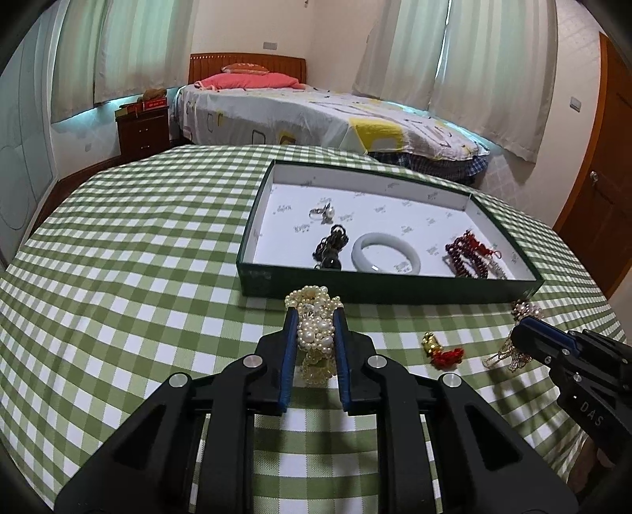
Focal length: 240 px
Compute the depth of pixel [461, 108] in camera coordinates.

127.1 cm, roughly.

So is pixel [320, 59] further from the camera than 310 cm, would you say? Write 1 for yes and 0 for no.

0

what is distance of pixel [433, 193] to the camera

The depth is 35.0 cm.

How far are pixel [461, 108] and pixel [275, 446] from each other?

It's about 195.1 cm.

